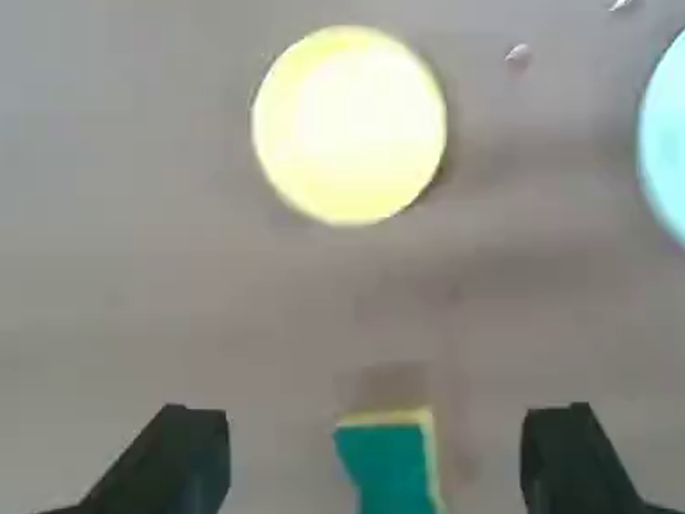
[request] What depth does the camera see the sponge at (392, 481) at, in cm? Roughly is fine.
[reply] 49cm
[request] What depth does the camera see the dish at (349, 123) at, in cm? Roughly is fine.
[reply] 46cm
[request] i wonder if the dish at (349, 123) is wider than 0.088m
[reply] yes
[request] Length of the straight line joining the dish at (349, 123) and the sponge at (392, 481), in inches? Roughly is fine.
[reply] 10in
